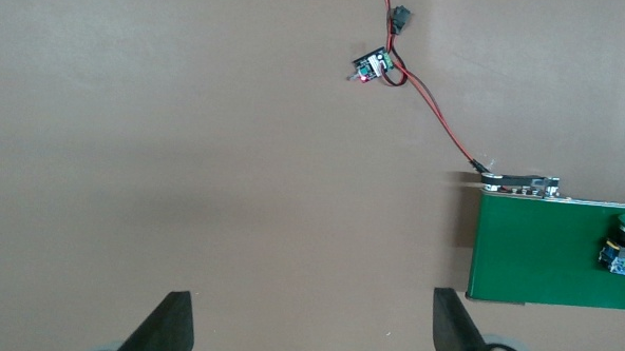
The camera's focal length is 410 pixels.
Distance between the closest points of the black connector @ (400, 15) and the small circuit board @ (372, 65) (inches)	1.0
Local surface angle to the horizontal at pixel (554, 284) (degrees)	2
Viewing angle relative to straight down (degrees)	11
